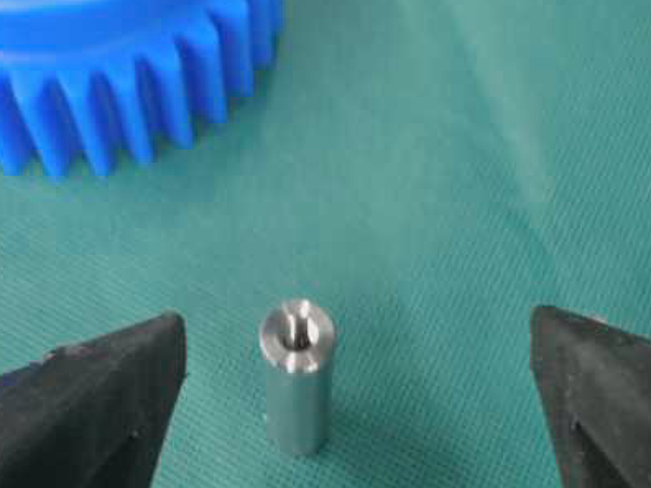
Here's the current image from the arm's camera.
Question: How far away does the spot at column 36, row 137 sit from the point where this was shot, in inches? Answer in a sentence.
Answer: The estimated depth of the spot at column 36, row 137 from the camera is 8.2 in.

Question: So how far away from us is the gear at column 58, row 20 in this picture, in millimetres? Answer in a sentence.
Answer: The gear at column 58, row 20 has a depth from the camera of 196 mm.

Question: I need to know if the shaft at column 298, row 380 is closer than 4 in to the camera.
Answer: no

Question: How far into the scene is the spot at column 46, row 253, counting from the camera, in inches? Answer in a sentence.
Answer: The range from the camera to the spot at column 46, row 253 is 8.3 in.

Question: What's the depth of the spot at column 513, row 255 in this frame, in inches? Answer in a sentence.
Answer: From the viewpoint of this photo, the spot at column 513, row 255 is 8.3 in away.

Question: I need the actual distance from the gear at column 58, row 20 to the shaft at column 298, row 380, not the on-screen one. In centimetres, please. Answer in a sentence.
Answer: Taking depth into account, the gear at column 58, row 20 and the shaft at column 298, row 380 are 8.3 cm apart.

